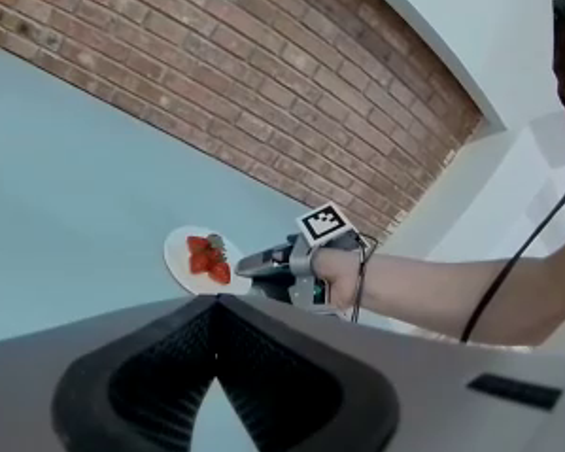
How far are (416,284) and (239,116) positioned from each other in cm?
64.8

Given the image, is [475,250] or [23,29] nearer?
[23,29]

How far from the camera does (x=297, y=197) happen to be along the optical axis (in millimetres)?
1017

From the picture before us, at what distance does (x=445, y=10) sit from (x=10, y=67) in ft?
3.879

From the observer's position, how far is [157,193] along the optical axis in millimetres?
517

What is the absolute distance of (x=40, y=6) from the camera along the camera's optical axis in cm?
42.2

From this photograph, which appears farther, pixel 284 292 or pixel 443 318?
pixel 284 292

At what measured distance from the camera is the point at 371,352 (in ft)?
0.264

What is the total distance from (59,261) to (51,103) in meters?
0.447

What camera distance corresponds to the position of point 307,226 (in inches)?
16.88

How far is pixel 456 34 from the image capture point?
67.1cm

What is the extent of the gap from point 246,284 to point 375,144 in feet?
2.420

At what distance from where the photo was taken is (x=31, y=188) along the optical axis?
30.8cm

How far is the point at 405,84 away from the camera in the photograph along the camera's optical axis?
87.5cm

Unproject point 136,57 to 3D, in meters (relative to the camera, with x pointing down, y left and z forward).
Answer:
(-0.441, 0.376, 0.598)

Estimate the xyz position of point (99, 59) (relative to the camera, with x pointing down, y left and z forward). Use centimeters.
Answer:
(-43.4, 47.9, 56.5)

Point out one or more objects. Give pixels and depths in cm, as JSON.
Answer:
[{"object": "red brick wall", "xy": [176, 0], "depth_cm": 54.3}]
